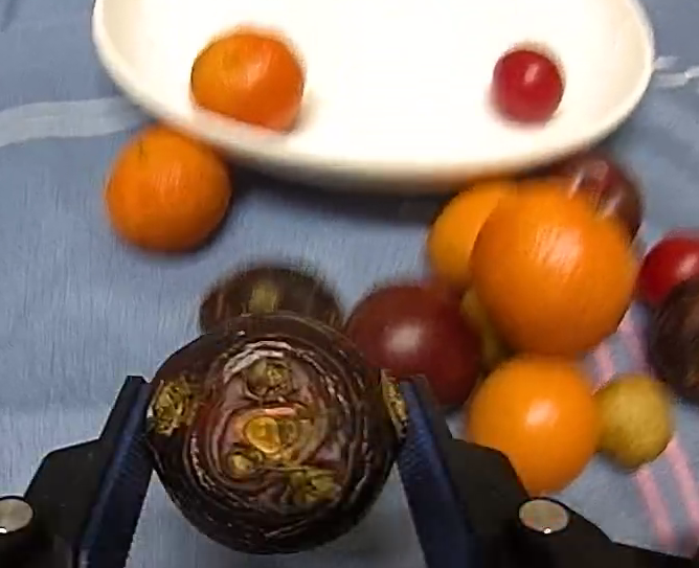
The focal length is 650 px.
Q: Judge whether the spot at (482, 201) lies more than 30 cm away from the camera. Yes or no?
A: No.
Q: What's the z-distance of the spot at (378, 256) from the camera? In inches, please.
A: Around 8.8 in.
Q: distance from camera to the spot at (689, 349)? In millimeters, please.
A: Around 180 mm.
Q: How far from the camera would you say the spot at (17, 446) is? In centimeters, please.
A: Around 17.4 cm.
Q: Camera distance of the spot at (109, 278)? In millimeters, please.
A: Around 212 mm.
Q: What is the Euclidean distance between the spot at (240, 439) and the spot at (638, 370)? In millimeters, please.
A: Around 154 mm.
